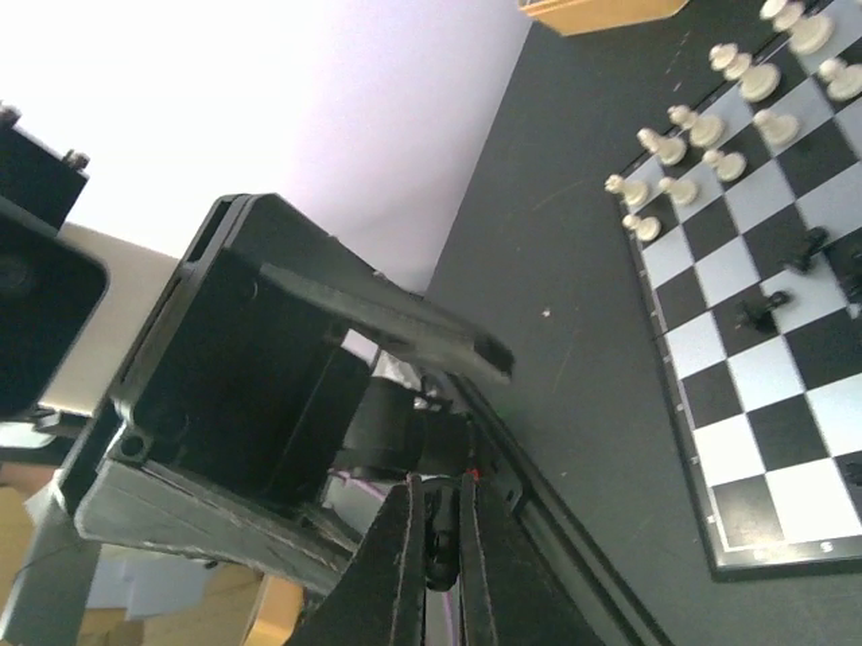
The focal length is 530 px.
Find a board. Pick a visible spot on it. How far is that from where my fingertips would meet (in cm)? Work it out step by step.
Where the fingertips would meet: at (440, 507), depth ≈ 9.6 cm
Board: at (764, 404), depth ≈ 26.7 cm
Ahead = object depth − fingertip depth = 26.7 − 9.6 = 17.1 cm
Right of the fingertips ≈ 17.1 cm
Down from the fingertips ≈ 0.8 cm
Distance = √(ahead² + right² + down²) = √(17.1² + 17.1² + 0.8²) = 24.2 cm
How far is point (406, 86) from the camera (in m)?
0.663
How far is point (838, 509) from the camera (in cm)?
23.0
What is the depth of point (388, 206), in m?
0.723
